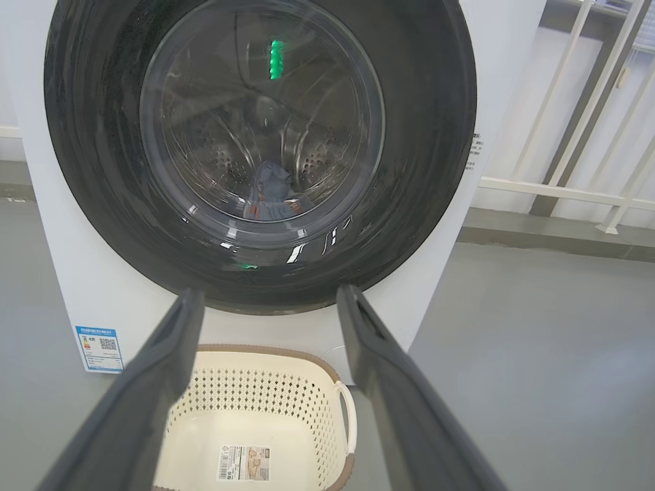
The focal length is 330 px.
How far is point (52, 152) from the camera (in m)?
0.38
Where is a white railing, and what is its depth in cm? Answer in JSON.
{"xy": [3, 130], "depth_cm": 101.2}
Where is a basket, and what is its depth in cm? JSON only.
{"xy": [255, 437], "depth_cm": 52.5}
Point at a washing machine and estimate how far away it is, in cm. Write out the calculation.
Position in the image: (258, 134)
Endpoints: (35, 190), (474, 190)
Apparent span = 474 - 35 = 439 px
True span ≈ 55.4 cm
Depth = focal length × true span / apparent span = 330 × 55.4 / 439 = 41.6 cm
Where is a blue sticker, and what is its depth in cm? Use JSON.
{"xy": [97, 339], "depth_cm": 53.8}
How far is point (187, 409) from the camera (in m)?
0.54
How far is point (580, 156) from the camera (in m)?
1.16
